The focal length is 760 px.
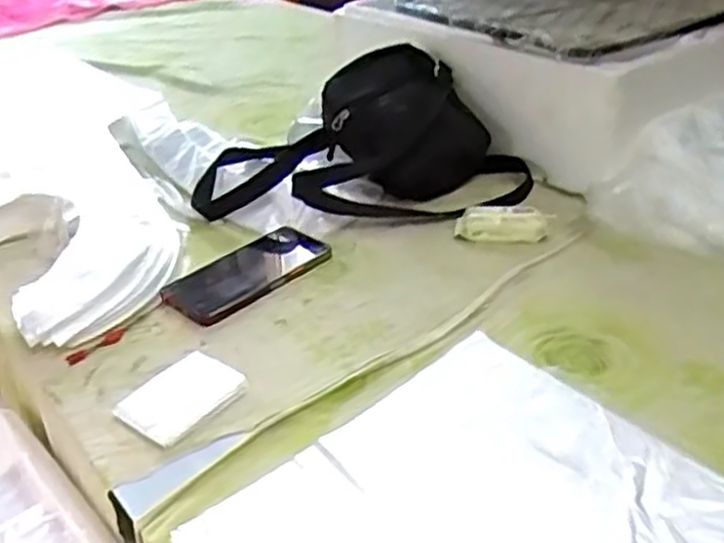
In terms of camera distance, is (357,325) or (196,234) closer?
(357,325)

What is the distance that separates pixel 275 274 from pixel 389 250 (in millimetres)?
125

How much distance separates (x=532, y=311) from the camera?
0.674m

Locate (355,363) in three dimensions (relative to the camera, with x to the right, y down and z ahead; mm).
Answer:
(-5, 77, 628)

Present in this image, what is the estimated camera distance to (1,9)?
1.781m

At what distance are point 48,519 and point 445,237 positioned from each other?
1.487ft

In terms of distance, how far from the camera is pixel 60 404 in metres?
0.607

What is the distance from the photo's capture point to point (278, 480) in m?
0.526

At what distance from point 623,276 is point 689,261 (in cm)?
6.8

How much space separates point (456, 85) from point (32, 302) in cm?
58.2

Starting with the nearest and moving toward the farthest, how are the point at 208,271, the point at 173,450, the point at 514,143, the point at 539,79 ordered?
the point at 173,450
the point at 208,271
the point at 539,79
the point at 514,143

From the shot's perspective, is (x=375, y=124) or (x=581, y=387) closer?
(x=581, y=387)

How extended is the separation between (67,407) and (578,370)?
0.414m

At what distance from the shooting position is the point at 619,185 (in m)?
0.778

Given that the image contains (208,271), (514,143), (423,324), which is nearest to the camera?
(423,324)

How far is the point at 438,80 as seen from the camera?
94.4 centimetres

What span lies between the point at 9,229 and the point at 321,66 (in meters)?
0.519

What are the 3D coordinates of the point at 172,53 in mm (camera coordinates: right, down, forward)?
(-328, -376, 1304)

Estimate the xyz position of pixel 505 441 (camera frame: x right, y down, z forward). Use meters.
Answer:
(0.104, 0.123, 0.546)

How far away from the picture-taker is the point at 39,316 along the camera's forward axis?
0.663m

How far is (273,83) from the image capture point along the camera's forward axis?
1.208m

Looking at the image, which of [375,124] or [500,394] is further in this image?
[375,124]

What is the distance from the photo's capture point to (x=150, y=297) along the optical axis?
0.727m
